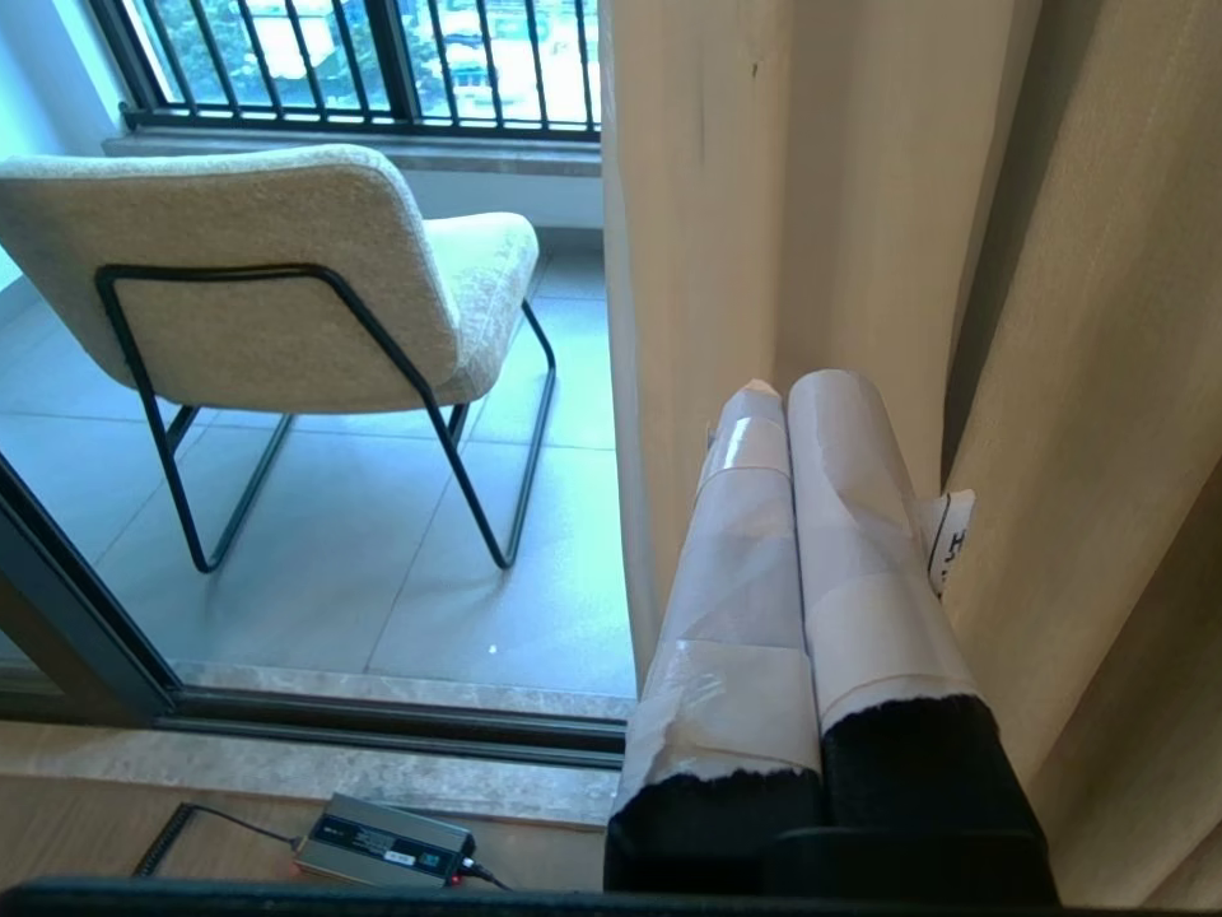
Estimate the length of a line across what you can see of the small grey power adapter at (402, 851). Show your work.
Actual size: about 22.7 cm
Edges: (311, 829), (463, 867)
Size in pixels = sqrt((463 - 311)^2 + (867 - 829)^2) = 157 px
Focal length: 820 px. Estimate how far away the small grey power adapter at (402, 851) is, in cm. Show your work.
Depth = focal length * actual size / size in pixels = 820 * 22.7 / 157 = 118.6 cm
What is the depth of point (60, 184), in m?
0.991
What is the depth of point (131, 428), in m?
1.845
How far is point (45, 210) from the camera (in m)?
1.018
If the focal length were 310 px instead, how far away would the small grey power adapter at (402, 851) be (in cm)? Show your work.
Depth = focal length * actual size / size in pixels = 310 * 22.7 / 157 = 44.8 cm
